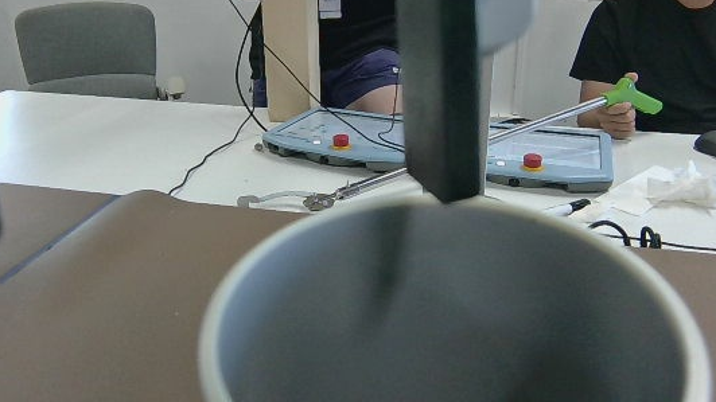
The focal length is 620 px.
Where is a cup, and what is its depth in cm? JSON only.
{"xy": [479, 331], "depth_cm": 14.8}
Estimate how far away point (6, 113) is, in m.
1.39
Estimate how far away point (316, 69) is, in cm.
133.8
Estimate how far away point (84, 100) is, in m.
1.49
